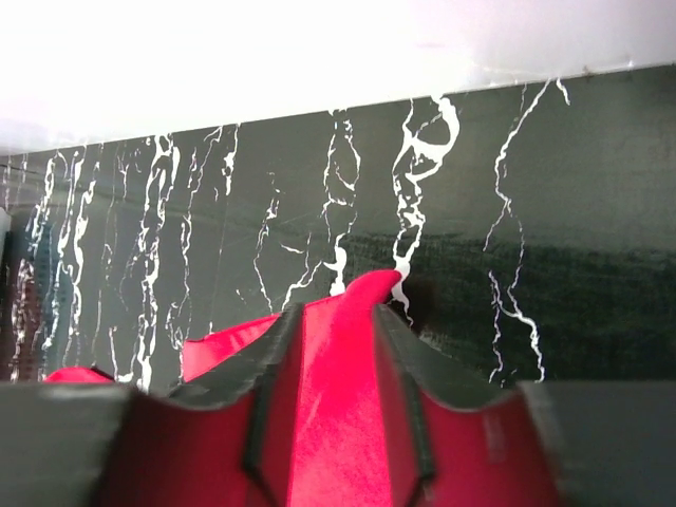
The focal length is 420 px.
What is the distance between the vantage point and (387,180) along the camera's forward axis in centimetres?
18.5

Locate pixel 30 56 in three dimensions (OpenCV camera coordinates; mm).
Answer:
(-151, -98, 198)

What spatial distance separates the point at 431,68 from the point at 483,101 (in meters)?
0.03

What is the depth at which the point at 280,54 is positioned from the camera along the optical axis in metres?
0.16

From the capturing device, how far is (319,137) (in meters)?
0.21

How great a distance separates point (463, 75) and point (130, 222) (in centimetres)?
27.7

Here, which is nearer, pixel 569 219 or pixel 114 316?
pixel 569 219

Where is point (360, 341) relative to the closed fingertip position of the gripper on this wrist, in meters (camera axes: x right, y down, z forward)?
(0.009, 0.015, 0.024)

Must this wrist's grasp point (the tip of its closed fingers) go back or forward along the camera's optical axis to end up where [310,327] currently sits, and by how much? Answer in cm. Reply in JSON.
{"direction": "forward", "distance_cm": 4.3}

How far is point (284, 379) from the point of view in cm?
9.4

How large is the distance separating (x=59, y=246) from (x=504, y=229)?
434 millimetres

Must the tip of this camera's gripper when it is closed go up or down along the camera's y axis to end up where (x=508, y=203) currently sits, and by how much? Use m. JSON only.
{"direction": "up", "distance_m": 0.040}

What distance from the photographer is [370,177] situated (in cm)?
19.1

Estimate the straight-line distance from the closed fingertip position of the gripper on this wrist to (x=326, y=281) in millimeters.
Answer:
53

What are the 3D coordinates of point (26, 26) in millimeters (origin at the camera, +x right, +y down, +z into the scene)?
(-129, -95, 168)

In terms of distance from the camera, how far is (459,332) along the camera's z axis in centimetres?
16.0

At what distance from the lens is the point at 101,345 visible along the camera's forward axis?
0.34m

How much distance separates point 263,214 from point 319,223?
0.04 m

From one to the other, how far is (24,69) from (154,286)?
149 millimetres

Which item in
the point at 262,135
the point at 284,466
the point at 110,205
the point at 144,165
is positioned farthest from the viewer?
the point at 110,205

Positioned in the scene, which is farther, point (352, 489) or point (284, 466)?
point (352, 489)

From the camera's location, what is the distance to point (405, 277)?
0.578ft

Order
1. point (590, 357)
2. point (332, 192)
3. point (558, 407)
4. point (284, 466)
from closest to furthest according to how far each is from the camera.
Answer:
point (558, 407) → point (284, 466) → point (590, 357) → point (332, 192)

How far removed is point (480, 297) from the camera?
15.6 cm

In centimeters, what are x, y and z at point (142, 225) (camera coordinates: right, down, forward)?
(-15.3, -2.5, 31.5)

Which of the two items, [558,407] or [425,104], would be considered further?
[425,104]

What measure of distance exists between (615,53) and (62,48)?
219mm
